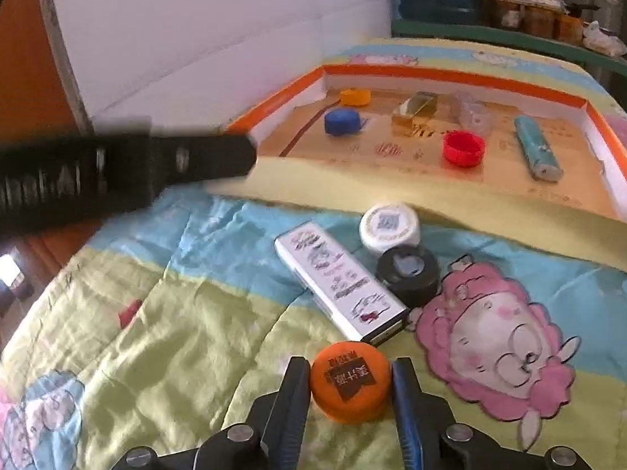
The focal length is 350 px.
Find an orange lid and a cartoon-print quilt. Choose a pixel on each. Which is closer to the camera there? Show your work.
Orange lid: at (348, 375), depth: about 11.8 cm
Cartoon-print quilt: at (178, 317), depth: about 15.8 cm
Depths: 11.8 < 15.8
Answer: orange lid
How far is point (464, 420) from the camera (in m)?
0.116
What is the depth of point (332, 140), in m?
0.259
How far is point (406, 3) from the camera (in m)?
0.812
